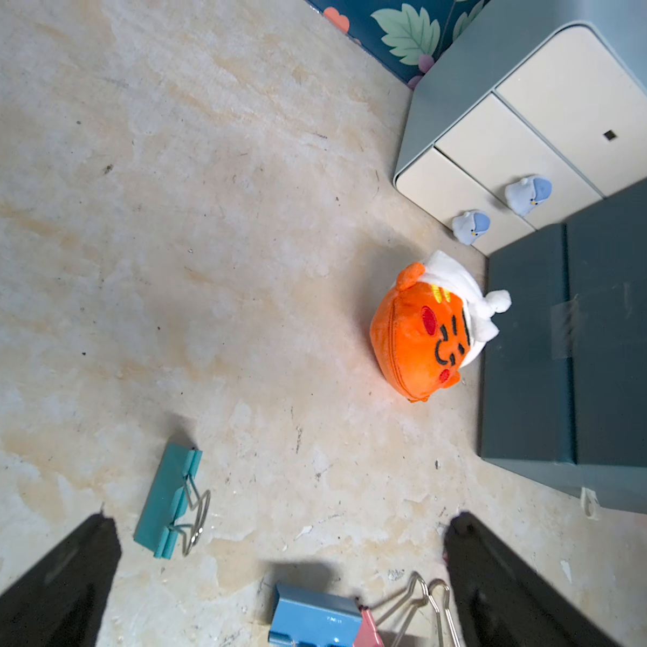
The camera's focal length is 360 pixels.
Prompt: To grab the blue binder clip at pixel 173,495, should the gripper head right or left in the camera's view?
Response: left

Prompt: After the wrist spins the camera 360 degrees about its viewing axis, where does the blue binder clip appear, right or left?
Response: left

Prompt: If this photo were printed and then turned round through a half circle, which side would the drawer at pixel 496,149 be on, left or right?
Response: left

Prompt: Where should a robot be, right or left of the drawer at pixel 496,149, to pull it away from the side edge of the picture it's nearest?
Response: left

